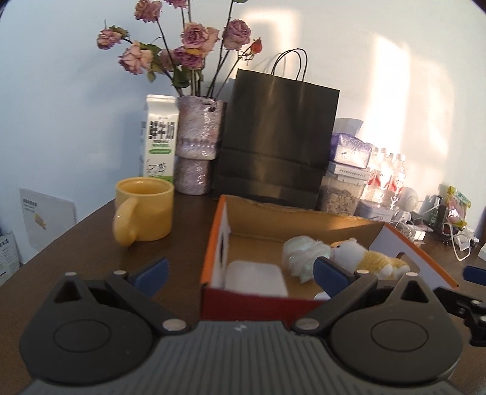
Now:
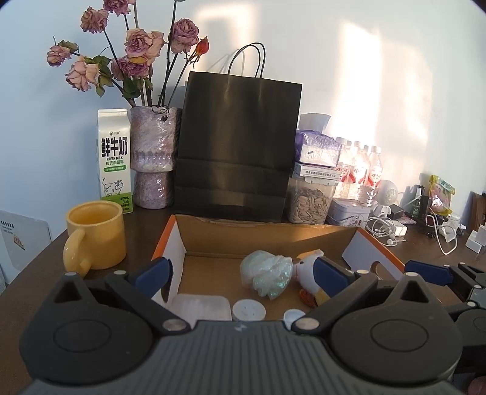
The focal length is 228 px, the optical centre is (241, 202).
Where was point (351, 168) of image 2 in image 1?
[377, 173]
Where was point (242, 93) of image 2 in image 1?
[285, 93]
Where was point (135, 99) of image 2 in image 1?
[184, 89]
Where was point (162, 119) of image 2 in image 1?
[210, 110]
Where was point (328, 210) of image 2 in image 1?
[355, 209]
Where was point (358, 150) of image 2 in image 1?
[384, 157]
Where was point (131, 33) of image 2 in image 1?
[188, 26]
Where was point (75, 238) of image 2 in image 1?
[129, 206]
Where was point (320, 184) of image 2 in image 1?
[351, 184]
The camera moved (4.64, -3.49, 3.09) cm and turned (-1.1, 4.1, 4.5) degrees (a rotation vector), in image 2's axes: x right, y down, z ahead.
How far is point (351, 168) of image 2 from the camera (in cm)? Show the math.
Same point in image 1: (377, 173)
Lens distortion: too large to triangulate
Depth ≈ 58.7 cm
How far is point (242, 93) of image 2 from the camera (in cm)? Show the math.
Same point in image 1: (285, 93)
Lens distortion: too large to triangulate
Depth ≈ 45.5 cm
